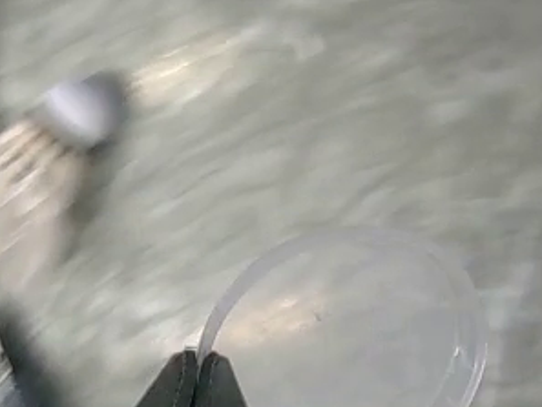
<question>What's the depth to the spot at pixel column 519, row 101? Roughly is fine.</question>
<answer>10 inches</answer>
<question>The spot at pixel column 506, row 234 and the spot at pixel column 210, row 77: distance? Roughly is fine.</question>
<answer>5 inches</answer>
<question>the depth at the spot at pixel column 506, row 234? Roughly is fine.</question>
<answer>10 inches</answer>
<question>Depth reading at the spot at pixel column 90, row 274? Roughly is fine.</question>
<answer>12 inches</answer>
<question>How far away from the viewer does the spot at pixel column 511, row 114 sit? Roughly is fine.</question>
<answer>10 inches</answer>
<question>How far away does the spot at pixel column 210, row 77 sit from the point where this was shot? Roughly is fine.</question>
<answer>11 inches</answer>
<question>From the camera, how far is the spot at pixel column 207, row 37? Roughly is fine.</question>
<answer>11 inches</answer>
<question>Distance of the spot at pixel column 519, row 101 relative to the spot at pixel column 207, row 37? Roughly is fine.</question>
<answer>4 inches</answer>
